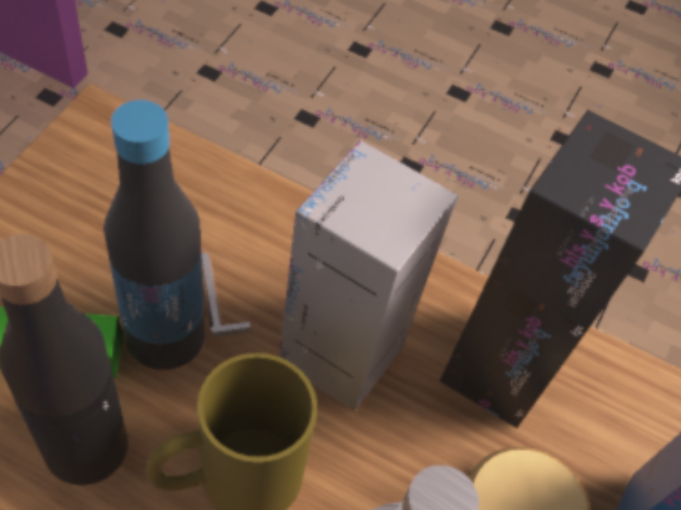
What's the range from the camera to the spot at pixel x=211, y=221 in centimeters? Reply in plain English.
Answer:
It's roughly 72.5 centimetres from the lens.
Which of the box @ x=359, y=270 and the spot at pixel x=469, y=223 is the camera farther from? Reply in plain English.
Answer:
The spot at pixel x=469, y=223 lies farther out.
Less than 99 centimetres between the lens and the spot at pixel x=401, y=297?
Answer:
Yes.
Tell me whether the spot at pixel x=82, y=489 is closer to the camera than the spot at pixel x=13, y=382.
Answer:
No.
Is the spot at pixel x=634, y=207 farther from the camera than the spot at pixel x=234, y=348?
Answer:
No.
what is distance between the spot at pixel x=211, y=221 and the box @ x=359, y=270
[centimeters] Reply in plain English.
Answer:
That's roughly 24.7 centimetres.
